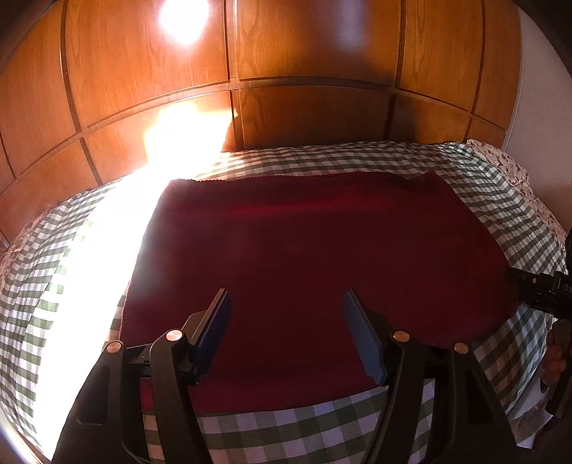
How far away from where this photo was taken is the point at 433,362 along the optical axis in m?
0.06

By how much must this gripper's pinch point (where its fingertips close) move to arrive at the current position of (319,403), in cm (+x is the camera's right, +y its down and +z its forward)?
(2.5, 8.5, 0.0)

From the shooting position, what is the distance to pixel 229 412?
126mm

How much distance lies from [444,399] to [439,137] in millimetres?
784

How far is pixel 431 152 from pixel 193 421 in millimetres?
626

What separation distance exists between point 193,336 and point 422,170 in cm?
47.0

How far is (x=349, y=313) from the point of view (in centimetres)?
10.7

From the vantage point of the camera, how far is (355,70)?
382 mm

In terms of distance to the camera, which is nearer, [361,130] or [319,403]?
[319,403]

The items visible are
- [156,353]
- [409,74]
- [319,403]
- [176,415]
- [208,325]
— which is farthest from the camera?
[409,74]

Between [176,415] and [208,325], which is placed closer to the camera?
[176,415]

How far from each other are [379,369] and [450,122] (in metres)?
0.81

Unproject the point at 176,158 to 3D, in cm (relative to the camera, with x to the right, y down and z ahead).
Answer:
(-26.6, -20.4, 46.5)

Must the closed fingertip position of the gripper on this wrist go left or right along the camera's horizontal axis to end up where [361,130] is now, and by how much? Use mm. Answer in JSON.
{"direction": "right", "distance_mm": 202}

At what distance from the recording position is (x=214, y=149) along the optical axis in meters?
0.48

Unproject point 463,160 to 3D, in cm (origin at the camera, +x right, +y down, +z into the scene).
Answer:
(49.3, -22.6, 43.1)

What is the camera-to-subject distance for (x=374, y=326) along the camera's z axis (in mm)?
82

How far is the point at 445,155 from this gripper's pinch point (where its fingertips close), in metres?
0.59

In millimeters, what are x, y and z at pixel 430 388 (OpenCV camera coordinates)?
(124, 125, 126)

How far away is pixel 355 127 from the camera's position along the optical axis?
0.50m

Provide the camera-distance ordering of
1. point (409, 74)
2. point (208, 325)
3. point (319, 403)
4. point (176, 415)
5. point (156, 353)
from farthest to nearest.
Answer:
point (409, 74) → point (319, 403) → point (208, 325) → point (156, 353) → point (176, 415)

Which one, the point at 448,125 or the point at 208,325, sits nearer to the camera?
the point at 208,325

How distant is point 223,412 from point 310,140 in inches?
21.82

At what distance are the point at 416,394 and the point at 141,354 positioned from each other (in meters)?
0.10

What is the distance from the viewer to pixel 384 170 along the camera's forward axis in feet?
1.20

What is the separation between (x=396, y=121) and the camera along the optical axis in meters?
0.50

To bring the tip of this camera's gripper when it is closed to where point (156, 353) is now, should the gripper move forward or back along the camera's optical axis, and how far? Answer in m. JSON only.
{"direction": "back", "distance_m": 0.069}
